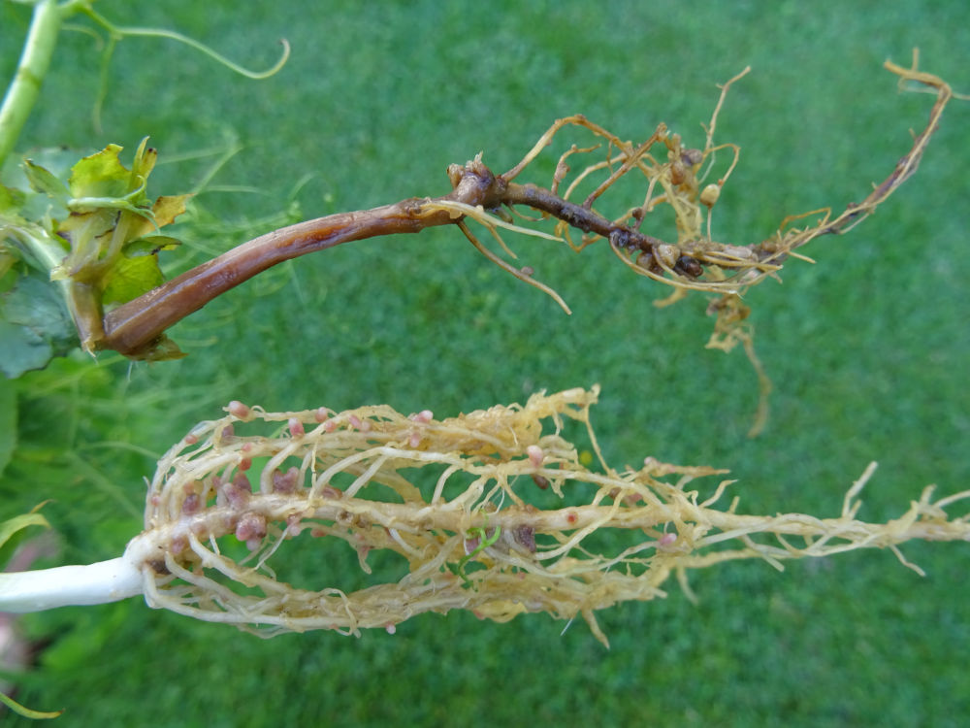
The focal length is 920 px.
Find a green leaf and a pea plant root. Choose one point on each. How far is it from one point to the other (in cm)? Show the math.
Green leaf: at (101, 175), depth ≈ 12.5 cm
Pea plant root: at (567, 215), depth ≈ 13.9 cm
Gap across the image ≈ 6.5 cm
Depth gap = 13.9 − 12.5 = 1.4 cm
Distance = √(gap across the image² + depth gap²) = √(6.5² + 1.4²) = 6.6 cm
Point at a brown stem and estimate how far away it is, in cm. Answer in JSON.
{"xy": [272, 250], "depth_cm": 12.5}
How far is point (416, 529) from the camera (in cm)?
13.7
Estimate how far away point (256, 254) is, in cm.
12.5
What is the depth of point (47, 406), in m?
0.166
